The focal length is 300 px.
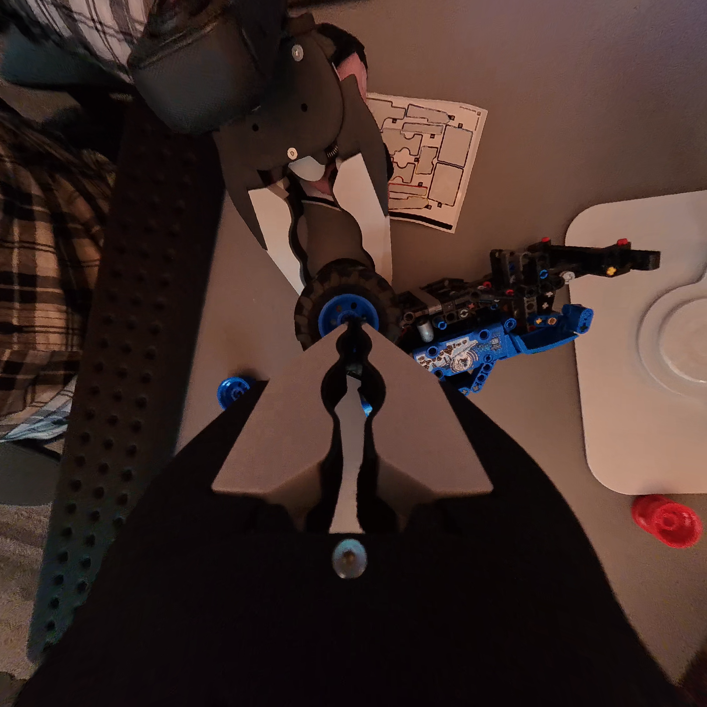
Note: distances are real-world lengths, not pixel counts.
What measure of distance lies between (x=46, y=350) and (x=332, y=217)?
0.916ft

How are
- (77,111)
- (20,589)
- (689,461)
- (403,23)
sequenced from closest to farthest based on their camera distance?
(689,461) < (403,23) < (77,111) < (20,589)

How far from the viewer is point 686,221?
22.6cm

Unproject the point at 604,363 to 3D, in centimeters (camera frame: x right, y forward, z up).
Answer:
(19.6, 23.2, -0.8)

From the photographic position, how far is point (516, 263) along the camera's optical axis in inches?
7.35

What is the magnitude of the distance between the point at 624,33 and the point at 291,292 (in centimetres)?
34.0

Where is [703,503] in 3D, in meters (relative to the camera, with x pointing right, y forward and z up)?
(0.264, 0.224, -0.113)

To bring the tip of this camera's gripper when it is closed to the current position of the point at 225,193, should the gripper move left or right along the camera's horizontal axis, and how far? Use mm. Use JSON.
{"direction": "left", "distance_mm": 119}

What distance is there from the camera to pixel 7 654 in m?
1.11

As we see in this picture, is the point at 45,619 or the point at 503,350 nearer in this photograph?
the point at 503,350

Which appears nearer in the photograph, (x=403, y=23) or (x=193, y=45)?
(x=193, y=45)

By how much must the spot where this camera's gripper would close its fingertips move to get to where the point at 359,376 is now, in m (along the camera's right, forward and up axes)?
(0.003, 0.017, -0.028)

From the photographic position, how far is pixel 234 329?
0.27 m

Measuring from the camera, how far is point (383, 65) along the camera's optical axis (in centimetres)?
26.1

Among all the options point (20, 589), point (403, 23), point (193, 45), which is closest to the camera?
point (193, 45)

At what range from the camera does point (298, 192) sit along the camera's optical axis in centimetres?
26.5

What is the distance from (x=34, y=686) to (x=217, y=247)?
0.29 metres

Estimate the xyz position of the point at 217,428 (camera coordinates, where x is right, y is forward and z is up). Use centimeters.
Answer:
(-3.6, 7.8, -2.0)

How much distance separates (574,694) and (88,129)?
769 millimetres

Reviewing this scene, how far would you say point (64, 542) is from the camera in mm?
264

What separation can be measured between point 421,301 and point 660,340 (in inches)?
7.41

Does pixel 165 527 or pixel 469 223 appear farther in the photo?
pixel 469 223

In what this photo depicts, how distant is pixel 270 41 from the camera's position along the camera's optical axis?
0.11m

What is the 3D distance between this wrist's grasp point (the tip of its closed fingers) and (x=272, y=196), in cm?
11.0

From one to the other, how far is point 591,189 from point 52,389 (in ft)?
1.68

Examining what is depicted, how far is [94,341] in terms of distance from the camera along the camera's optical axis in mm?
266

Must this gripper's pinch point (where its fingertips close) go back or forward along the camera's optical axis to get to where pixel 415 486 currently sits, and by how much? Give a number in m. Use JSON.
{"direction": "back", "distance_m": 0.087}
